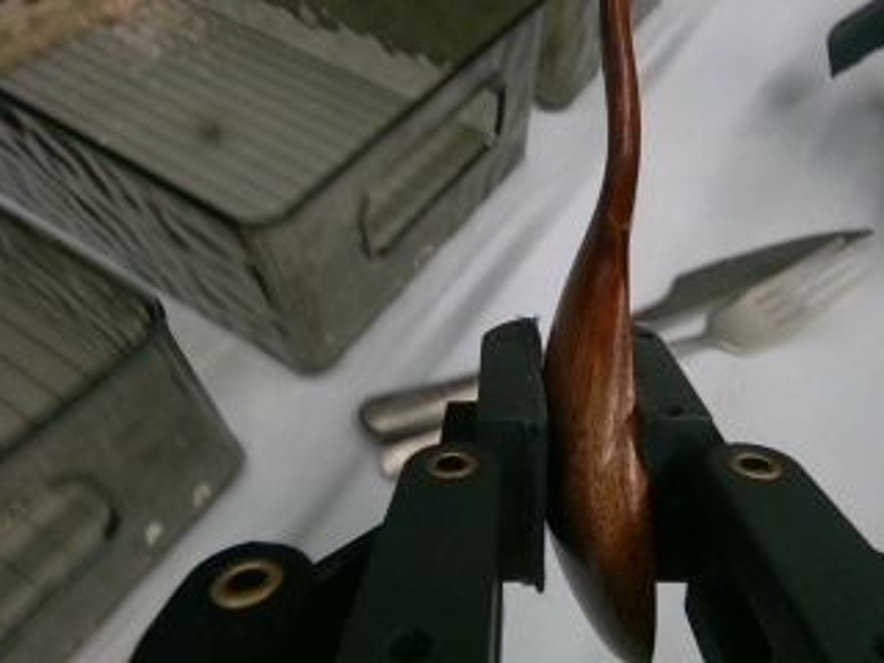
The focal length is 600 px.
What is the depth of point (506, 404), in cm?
8.0
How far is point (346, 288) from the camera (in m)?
0.194
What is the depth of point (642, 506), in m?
0.076
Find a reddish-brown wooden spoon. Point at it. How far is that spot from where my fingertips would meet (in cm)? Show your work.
Where the fingertips would meet: pixel (564, 371), depth ≈ 11.4 cm
Reddish-brown wooden spoon: pixel (598, 415), depth ≈ 8.0 cm
Forward = object depth − fingertip depth = 8.0 − 11.4 = -3.4 cm
Right of the fingertips ≈ 0.2 cm
Down from the fingertips ≈ 0.4 cm
Straight-line distance = √(forward² + right² + down²) = √((-3.4)² + 0.2² + 0.4²) = 3.4 cm
